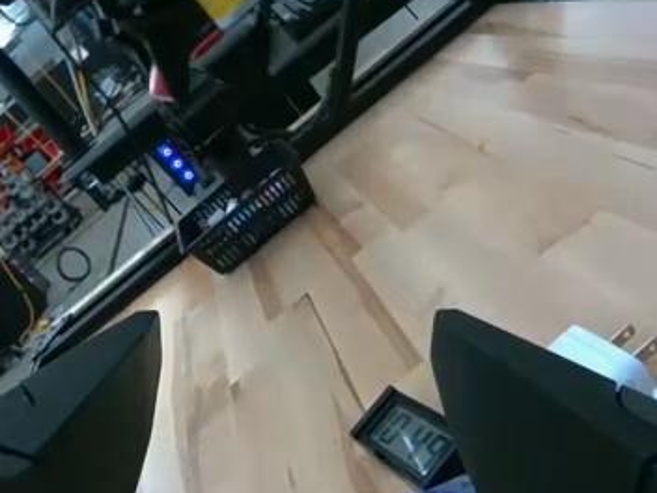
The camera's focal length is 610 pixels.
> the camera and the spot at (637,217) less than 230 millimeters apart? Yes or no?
No
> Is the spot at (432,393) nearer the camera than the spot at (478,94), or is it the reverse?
The spot at (432,393)
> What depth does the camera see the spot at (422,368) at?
349 millimeters
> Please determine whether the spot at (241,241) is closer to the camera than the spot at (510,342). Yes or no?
No
